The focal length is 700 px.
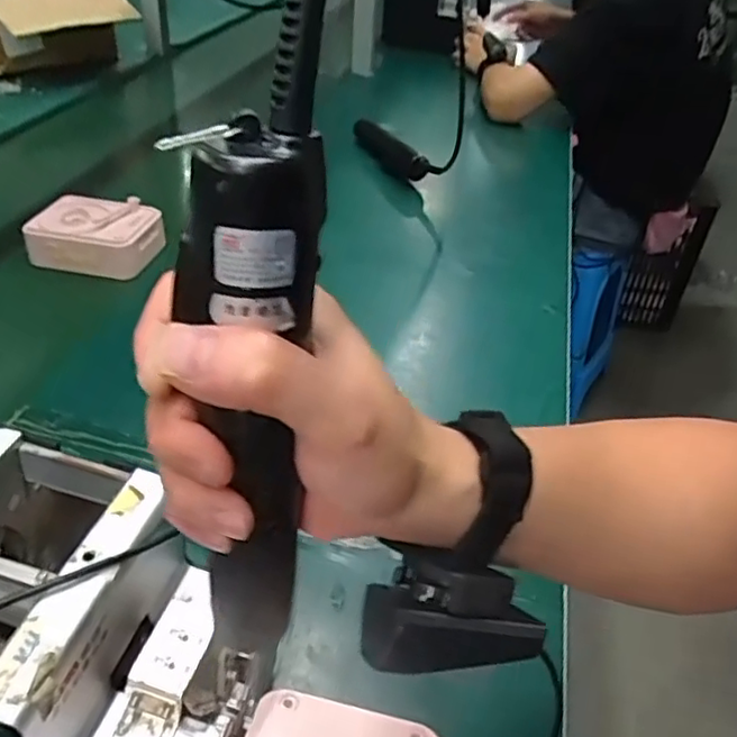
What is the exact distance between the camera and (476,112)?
1.213 metres

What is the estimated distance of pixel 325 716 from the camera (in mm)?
355

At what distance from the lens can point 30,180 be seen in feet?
3.889

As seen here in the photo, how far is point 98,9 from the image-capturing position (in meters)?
1.200

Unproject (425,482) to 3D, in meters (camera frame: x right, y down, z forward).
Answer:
(0.020, 0.040, 0.242)

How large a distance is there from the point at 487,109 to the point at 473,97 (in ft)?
0.135

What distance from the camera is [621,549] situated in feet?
1.073

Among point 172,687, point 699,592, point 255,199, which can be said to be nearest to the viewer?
point 255,199

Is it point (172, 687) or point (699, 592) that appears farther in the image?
point (699, 592)

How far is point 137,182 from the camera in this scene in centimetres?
132.3

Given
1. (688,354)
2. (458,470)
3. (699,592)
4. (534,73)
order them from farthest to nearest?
(688,354)
(534,73)
(699,592)
(458,470)

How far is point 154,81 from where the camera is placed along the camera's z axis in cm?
131.9

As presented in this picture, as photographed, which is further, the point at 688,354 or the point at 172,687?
the point at 688,354

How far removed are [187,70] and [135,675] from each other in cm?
140.6

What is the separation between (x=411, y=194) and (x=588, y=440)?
0.722 metres

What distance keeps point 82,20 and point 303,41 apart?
4.121 feet

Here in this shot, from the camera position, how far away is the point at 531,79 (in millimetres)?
1194

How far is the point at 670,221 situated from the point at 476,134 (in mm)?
539

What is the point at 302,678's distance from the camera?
1.352 feet

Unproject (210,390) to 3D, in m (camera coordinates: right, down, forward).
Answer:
(-0.043, 0.006, 0.188)

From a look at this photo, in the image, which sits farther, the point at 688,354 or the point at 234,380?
the point at 688,354

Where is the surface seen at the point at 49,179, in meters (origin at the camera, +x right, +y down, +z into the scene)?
(-0.553, -0.328, 1.209)
